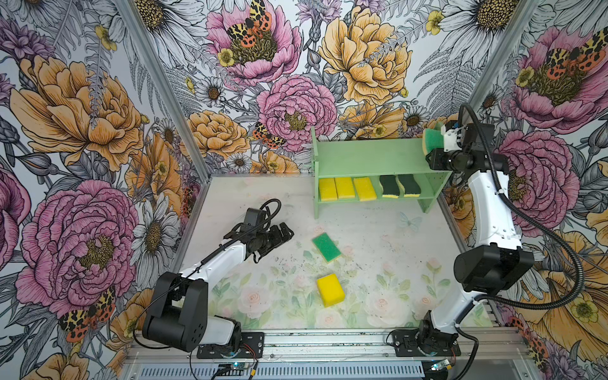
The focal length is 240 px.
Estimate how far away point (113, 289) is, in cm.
68.7
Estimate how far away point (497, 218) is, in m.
0.493
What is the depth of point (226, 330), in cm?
62.5
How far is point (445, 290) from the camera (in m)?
0.869
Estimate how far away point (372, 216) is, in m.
1.084
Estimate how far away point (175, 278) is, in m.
0.451
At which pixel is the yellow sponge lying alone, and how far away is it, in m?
(332, 292), 0.833 m
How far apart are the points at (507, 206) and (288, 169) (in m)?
0.952
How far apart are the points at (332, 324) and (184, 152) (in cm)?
94.4
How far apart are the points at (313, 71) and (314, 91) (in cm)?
7.5
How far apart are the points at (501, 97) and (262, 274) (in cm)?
107.9
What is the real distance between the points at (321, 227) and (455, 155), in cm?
57.4
